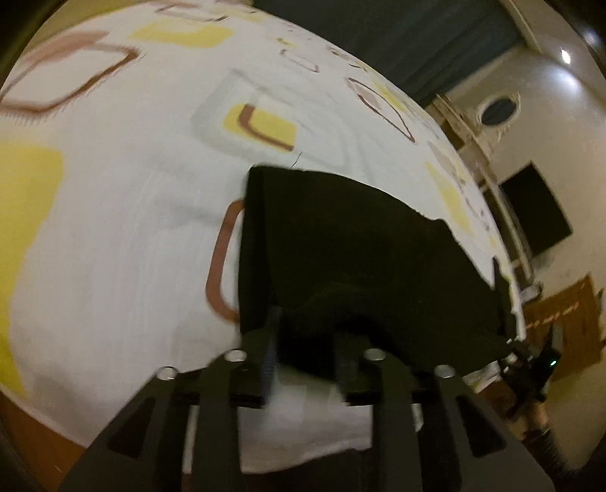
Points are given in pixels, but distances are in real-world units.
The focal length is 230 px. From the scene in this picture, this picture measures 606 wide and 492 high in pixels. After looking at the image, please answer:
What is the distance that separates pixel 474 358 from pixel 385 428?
0.968 feet

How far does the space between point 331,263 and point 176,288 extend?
0.359 ft

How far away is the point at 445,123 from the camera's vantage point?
6.976 ft

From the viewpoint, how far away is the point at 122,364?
0.273 feet

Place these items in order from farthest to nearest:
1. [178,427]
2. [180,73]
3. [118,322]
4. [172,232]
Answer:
[180,73]
[172,232]
[118,322]
[178,427]

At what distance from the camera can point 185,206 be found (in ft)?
0.476

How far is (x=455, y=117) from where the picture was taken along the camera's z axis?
194.5 cm

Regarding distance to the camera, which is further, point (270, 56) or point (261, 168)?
point (270, 56)

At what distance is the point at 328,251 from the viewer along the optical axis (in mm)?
174

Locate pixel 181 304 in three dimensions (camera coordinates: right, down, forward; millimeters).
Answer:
(-72, 31, 118)

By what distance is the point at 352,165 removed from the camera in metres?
0.289

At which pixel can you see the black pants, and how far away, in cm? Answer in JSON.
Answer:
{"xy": [364, 257], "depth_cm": 19.4}

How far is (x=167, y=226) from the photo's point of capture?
13.2 cm

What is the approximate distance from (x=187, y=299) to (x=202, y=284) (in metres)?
0.014

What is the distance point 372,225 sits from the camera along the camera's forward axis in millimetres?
211

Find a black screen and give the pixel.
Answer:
(534,208)

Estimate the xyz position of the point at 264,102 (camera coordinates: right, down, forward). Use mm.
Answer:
(-55, -198, 258)

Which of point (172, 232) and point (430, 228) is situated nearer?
point (172, 232)

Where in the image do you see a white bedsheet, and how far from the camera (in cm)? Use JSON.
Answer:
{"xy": [125, 212], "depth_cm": 11.8}

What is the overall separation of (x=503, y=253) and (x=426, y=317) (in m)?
0.969
